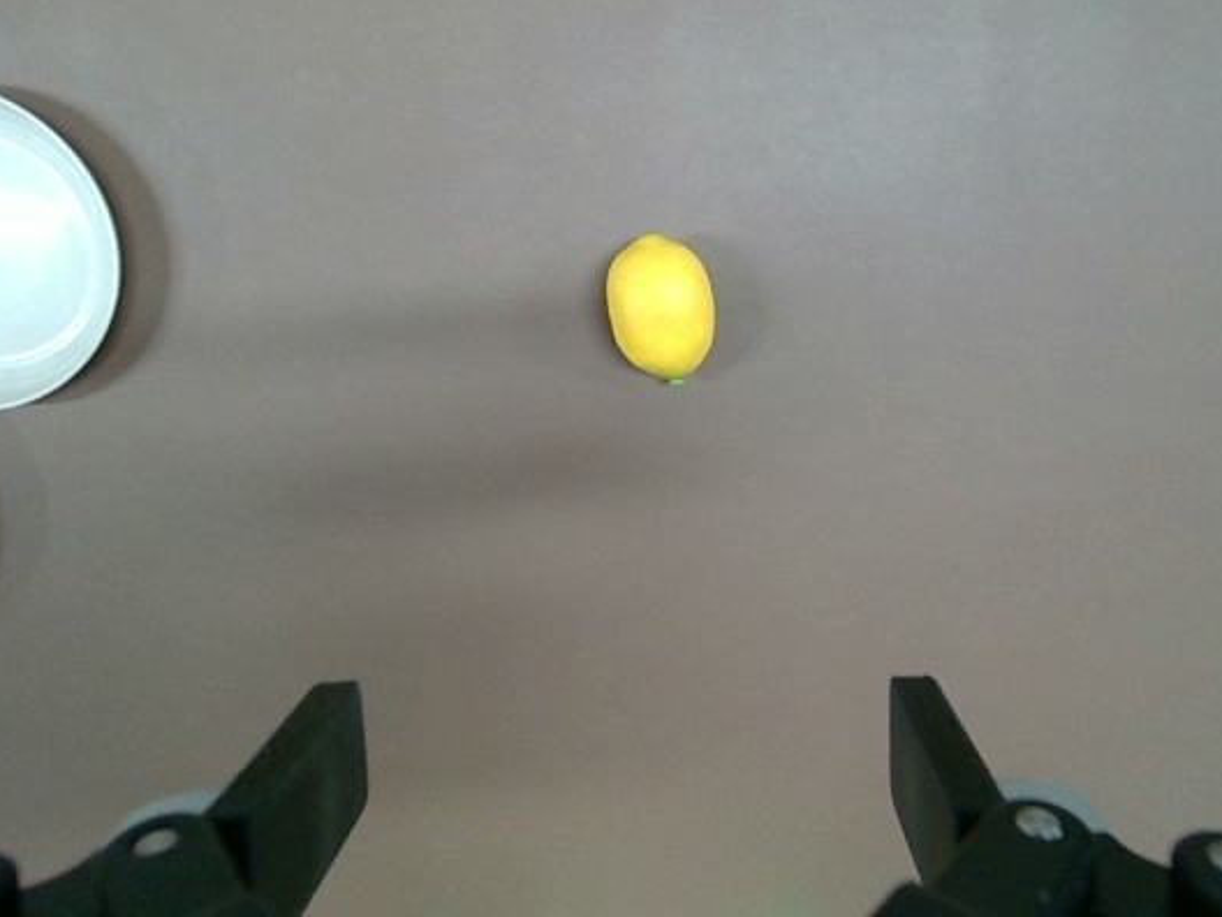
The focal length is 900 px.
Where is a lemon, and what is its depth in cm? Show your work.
Position in the image: (660, 292)
Endpoints: (660, 235), (660, 376)
Size in the image = 376 - 235 = 141 px
Actual size ≈ 8.1 cm
Distance = focal length · actual size / size in the image = 900 · 8.1 / 141 = 51.7 cm
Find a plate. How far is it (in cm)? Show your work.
Position in the image: (31, 258)
Endpoints: (31, 114), (31, 399)
Size in the image = 399 - 114 = 285 px
Actual size ≈ 17.1 cm
Distance = focal length · actual size / size in the image = 900 · 17.1 / 285 = 54.0 cm
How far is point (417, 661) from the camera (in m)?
0.592
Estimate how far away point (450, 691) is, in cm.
59.5
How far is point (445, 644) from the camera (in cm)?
59.0
